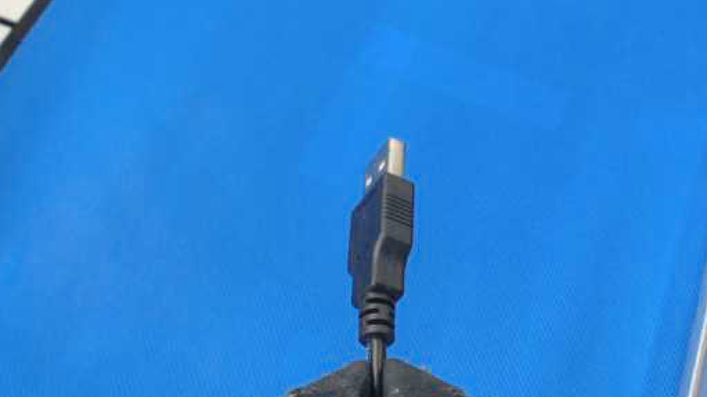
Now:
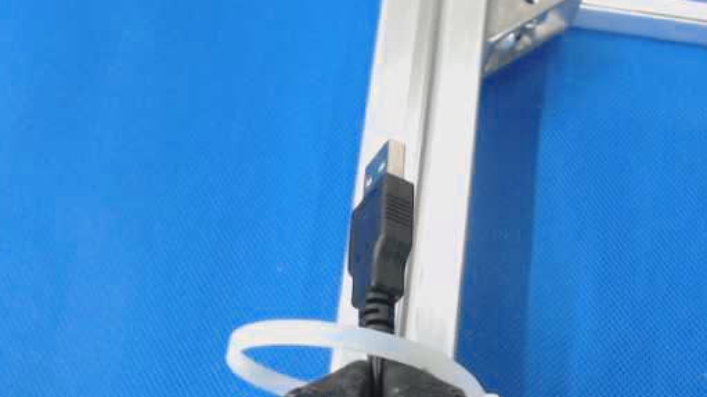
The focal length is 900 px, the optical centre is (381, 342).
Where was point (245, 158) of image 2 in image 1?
[596, 303]
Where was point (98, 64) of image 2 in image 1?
[469, 187]
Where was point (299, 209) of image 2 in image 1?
[642, 362]
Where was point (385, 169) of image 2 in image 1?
moved
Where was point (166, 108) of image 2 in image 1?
[527, 241]
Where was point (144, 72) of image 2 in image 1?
[510, 203]
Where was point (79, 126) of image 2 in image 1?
[449, 243]
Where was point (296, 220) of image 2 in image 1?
[638, 372]
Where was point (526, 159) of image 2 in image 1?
out of view
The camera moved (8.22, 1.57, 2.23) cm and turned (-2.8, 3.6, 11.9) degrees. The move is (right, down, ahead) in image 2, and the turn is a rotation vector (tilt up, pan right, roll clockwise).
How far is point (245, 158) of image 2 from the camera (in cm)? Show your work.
Same point in image 1: (596, 303)
Lens distortion: small
Without the rotation = (596, 303) rotated by (2.8, -3.6, -11.9) degrees = (521, 222)
Parallax in x = 521 - 245 = 276 px
Pixels from centre = 521 - 381 = 140 px
Depth = (focal length * move right - pixels from centre * move ahead) / parallax = (900 * 8.22 - 140 * 2.23) / 276 = (7398 - 312.2) / 276 = 7085.8 / 276 = 25.7 cm
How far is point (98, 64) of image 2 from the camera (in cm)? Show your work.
Same point in image 1: (469, 187)
Lens distortion: small
Without the rotation = (469, 187) rotated by (2.8, -3.6, -11.9) degrees = (375, 133)
Parallax in x = 375 - 98 = 277 px
Pixels from centre = 375 - 381 = -6 px
Depth = (focal length * move right - pixels from centre * move ahead) / parallax = (900 * 8.22 - (-6) * 2.23) / 277 = (7398 - (-13.38)) / 277 = 7411.38 / 277 = 26.8 cm
